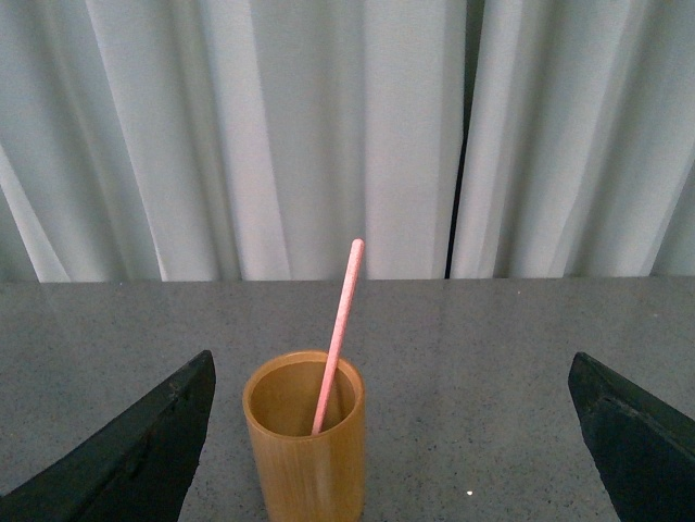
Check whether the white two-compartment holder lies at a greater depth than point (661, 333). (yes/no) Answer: The camera can't see the white two-compartment holder from here.
Point to the holder, then give the depth in inches. Answer: (305, 448), 10.4 inches
Where in the image can you see a chopstick? Answer: (338, 334)
